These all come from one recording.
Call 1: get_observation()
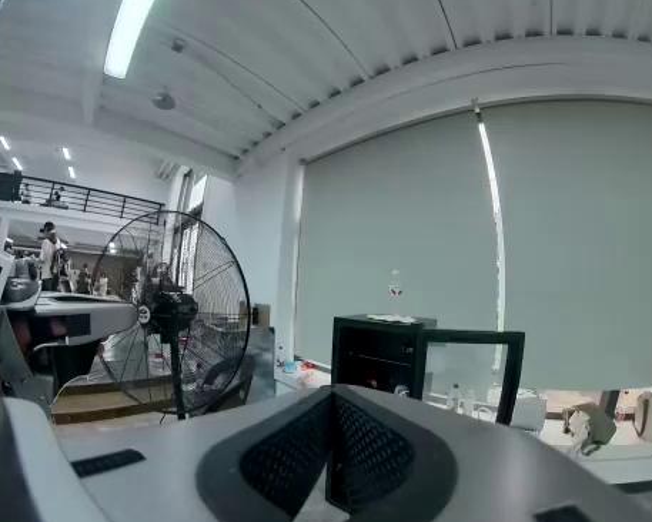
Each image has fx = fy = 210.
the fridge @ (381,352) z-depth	0.8 m
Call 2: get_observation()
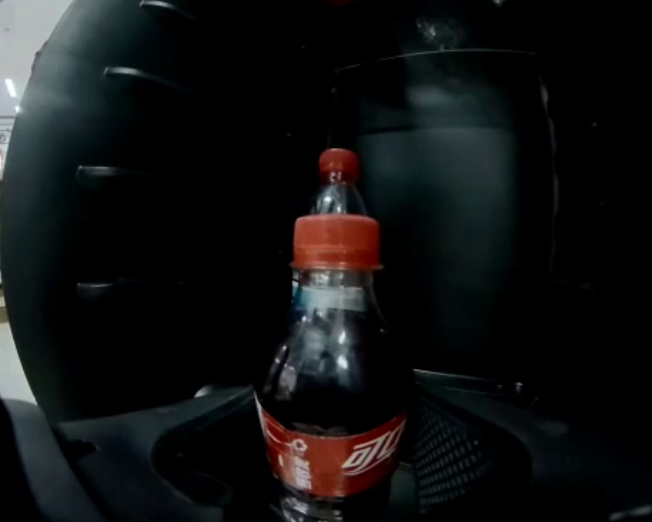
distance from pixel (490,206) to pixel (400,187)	0.1 m
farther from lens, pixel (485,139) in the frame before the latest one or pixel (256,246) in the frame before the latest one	pixel (256,246) in the frame before the latest one
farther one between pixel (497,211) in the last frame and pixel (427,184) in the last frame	pixel (427,184) in the last frame
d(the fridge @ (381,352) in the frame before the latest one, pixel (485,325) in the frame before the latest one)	0.8 m
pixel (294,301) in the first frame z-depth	2.1 m
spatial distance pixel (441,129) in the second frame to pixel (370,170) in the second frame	0.1 m
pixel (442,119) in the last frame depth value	0.2 m
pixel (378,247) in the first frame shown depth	1.6 m
